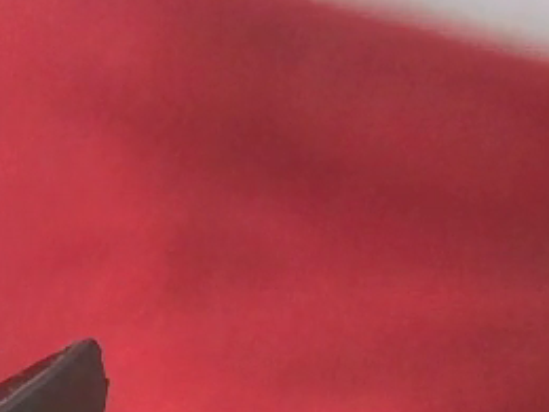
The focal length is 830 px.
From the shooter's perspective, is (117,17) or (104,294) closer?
(117,17)

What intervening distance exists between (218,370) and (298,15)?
9.0cm

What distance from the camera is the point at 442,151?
0.148m

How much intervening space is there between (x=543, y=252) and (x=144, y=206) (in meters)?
0.089

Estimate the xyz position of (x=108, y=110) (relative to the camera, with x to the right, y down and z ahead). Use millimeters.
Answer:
(-35, -20, 180)

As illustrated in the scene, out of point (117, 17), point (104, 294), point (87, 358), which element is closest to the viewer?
point (87, 358)

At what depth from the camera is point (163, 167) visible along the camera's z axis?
0.181m

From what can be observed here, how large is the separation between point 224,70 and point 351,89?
0.026 m

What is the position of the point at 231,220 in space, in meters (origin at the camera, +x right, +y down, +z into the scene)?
(-0.009, 0.003, 0.179)

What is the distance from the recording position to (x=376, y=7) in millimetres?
151

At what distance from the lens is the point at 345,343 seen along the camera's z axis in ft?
0.584

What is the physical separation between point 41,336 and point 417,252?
0.113 meters

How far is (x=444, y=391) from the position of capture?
0.557 ft

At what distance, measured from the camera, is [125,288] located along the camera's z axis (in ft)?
0.667

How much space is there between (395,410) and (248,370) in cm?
3.8

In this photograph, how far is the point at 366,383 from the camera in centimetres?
18.0

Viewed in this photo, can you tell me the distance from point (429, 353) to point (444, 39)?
0.211 feet

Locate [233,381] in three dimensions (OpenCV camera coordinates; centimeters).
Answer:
(-1.0, 4.3, 20.0)

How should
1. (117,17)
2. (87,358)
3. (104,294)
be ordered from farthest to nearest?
(104,294) > (117,17) > (87,358)

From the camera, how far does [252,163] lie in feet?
0.557

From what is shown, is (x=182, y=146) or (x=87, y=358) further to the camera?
(x=182, y=146)

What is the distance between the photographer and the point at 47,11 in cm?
17.4
